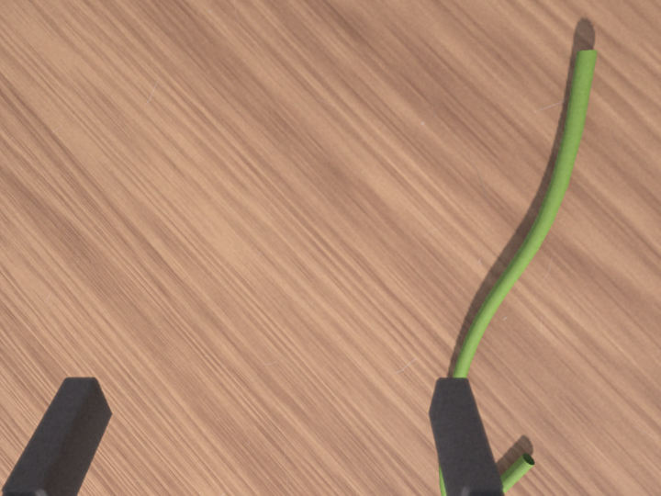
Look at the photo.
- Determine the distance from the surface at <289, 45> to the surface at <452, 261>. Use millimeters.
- roughly 110 millimeters
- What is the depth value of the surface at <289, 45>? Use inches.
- roughly 7.1 inches
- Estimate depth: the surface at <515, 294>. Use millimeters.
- roughly 174 millimeters
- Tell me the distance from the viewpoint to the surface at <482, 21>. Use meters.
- roughly 0.151 meters
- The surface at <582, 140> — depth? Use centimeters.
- roughly 14.9 centimeters
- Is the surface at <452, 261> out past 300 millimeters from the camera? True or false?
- false
